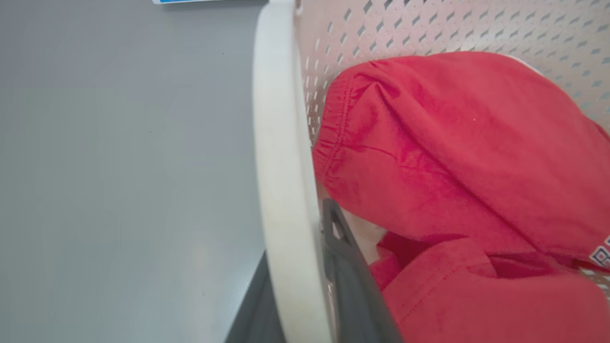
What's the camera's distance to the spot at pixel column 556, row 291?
120 millimetres

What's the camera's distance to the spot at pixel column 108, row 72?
220 millimetres

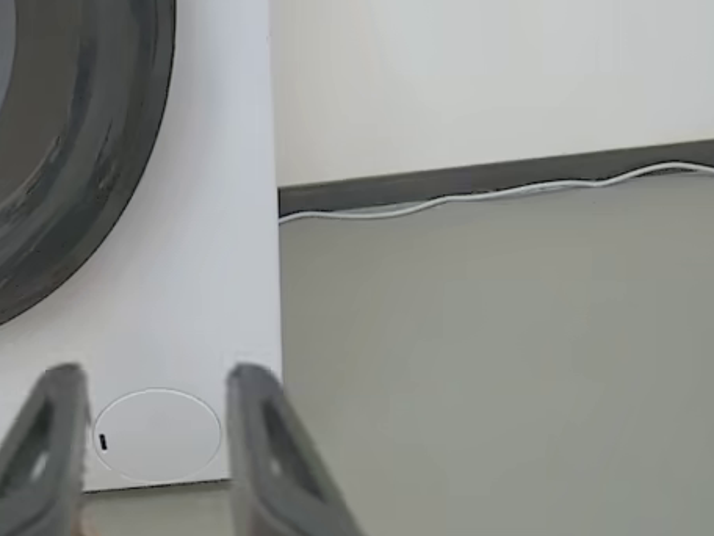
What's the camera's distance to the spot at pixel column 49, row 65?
413 millimetres

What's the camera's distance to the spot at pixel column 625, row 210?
1043 millimetres

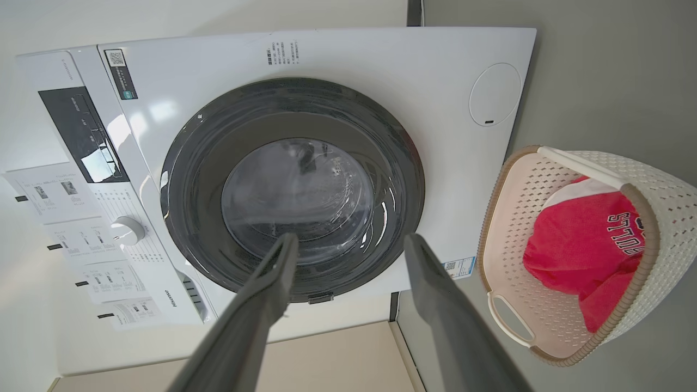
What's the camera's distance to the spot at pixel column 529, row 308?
435 millimetres

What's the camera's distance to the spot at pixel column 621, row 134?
354 millimetres

